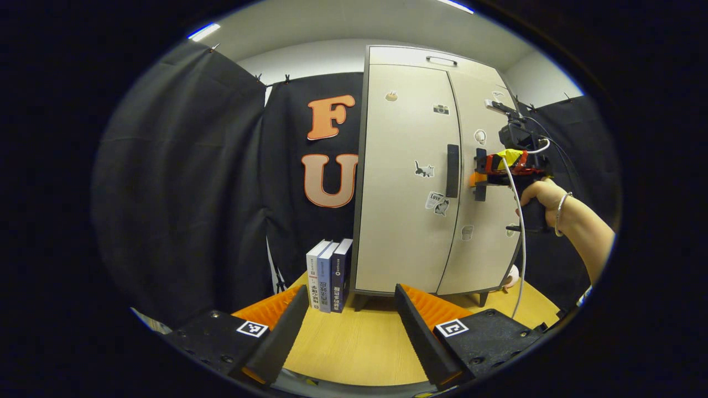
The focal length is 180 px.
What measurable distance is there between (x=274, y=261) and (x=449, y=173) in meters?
1.113

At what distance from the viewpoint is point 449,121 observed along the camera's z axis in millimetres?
375

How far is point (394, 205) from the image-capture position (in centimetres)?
43.4

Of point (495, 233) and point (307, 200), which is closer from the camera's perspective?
point (495, 233)

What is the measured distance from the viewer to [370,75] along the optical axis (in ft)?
1.302

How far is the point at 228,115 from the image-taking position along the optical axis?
0.621 meters

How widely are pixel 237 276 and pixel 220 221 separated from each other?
0.377 metres

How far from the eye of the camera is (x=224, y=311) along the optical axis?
0.597m

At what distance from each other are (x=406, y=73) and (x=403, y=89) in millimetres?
83

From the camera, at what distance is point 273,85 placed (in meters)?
0.855

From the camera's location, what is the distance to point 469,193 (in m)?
0.386

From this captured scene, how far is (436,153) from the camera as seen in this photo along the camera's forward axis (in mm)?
395

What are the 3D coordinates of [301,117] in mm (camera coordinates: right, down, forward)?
(-294, -547, 871)

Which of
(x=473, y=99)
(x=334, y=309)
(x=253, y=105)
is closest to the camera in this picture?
(x=473, y=99)

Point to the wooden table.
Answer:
[354, 348]

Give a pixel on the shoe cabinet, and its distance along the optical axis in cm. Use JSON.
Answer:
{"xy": [409, 183], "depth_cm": 41.9}

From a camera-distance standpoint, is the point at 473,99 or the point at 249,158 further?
the point at 249,158

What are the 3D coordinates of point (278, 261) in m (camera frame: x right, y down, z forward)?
(-0.485, 0.442, 1.024)

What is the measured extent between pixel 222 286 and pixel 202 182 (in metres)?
0.600
